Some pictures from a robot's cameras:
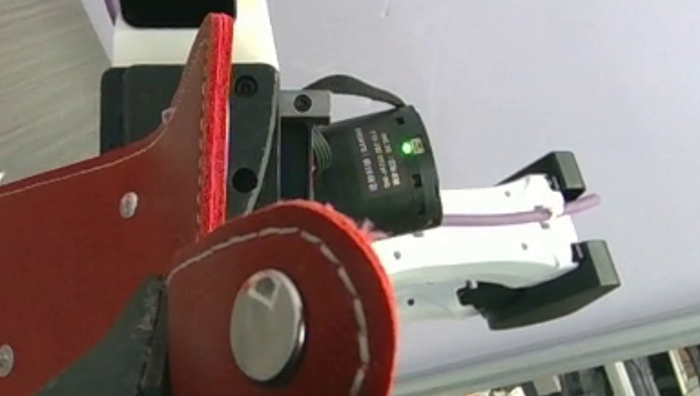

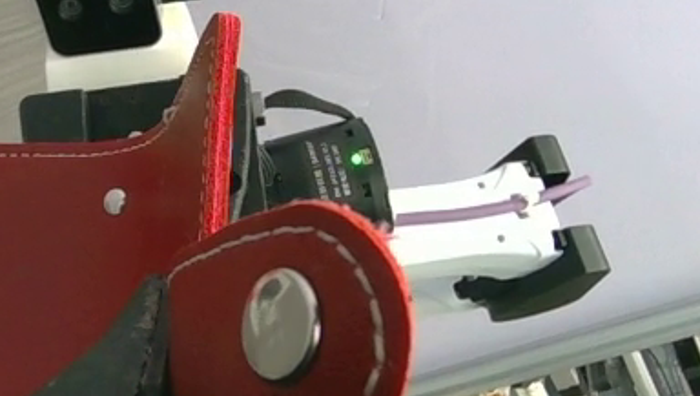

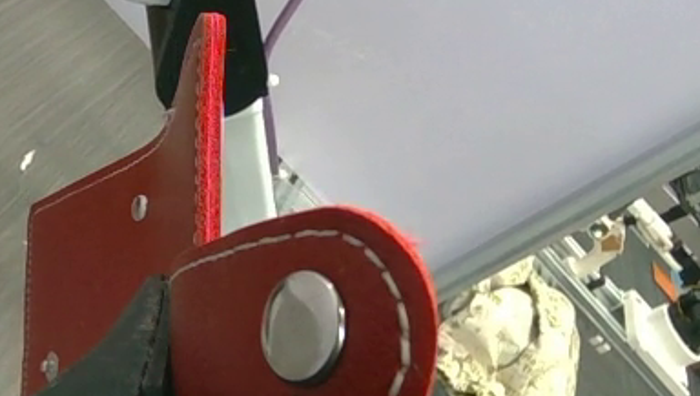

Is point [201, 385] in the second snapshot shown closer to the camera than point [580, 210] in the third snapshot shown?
Yep.

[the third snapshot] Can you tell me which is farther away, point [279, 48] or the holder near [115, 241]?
Point [279, 48].

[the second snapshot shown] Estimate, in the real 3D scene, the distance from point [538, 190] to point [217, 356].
43.4 cm.

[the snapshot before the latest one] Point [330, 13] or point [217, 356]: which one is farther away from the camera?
Point [330, 13].

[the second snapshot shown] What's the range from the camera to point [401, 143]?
89.9 cm.

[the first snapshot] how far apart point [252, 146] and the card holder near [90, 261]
8.5 cm.

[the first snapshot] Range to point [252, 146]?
24.1 cm.

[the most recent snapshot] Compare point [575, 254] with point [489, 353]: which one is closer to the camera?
Point [489, 353].

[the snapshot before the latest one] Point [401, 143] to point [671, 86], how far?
26.7 cm.

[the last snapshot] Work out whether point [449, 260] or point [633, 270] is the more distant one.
Point [633, 270].

